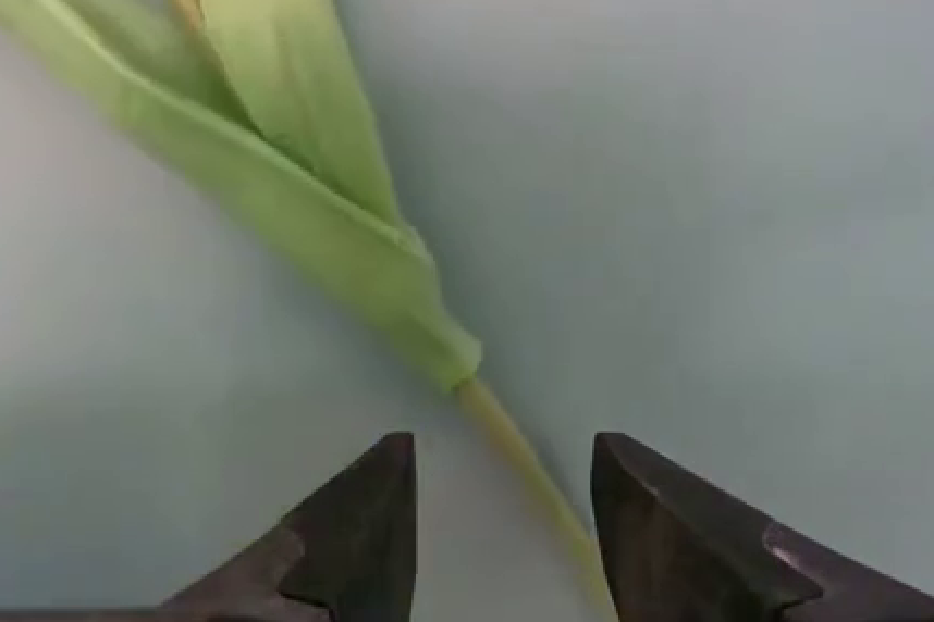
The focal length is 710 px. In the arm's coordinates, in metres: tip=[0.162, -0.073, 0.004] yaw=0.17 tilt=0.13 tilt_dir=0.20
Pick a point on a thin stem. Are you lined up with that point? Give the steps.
Thin stem: at (523, 468)
Where the gripper would land: (500, 457)
Error right in the image ~ 0.004 m
Error up in the image ~ -0.003 m
Image right, in the arm's axes = (cos(yaw), sin(yaw)) = (cos(0.17), sin(0.17)) = (0.986, 0.169)
Image up, in the arm's axes = (-sin(yaw), cos(yaw)) = (-0.169, 0.986)
Move = error right * image right + error up * image up = 0.004 * (0.986, 0.169) + (-0.003) * (-0.169, 0.986) = (0.004, -0.002) m
New position = tip + move = (0.162, -0.073) + (0.004, -0.002) = (0.166, -0.075) m
Distance to move = sqrt(0.004**2 + (-0.002)**2) = 0.004 m
Lined up (within 0.02 m)? 0.004 < 0.02, so yes
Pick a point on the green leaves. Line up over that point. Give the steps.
Green leaves: at (281, 185)
Where the gripper would land: (500, 457)
Error right in the image ~ -0.031 m
Error up in the image ~ 0.043 m
Image right, in the arm's axes = (cos(yaw), sin(yaw)) = (cos(0.17), sin(0.17)) = (0.986, 0.169)
Image up, in the arm's axes = (-sin(yaw), cos(yaw)) = (-0.169, 0.986)
Move = error right * image right + error up * image up = -0.031 * (0.986, 0.169) + 0.043 * (-0.169, 0.986) = (-0.038, 0.037) m
New position = tip + move = (0.162, -0.073) + (-0.038, 0.037) = (0.124, -0.036) m
Distance to move = sqrt((-0.038)**2 + 0.037**2) = 0.053 m
Lined up to begin with (within 0.02 m)? 0.053 >= 0.02, so no
